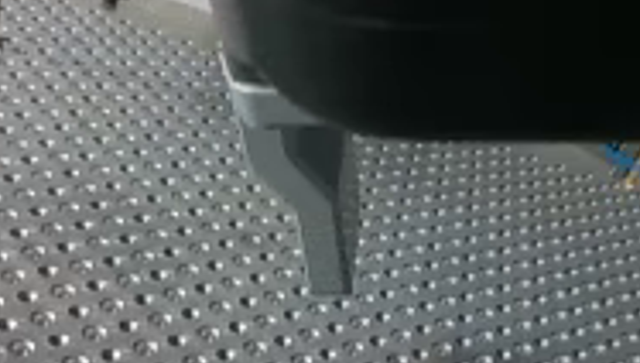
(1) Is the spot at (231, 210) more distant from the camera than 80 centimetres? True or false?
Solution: False.
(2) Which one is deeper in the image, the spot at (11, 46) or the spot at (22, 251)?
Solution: spot at (11, 46)
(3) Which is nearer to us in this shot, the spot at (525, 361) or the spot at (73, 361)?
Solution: spot at (73, 361)
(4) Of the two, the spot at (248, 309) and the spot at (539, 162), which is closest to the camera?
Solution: spot at (248, 309)
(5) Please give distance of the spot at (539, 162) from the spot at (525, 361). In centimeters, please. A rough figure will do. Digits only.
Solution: 24
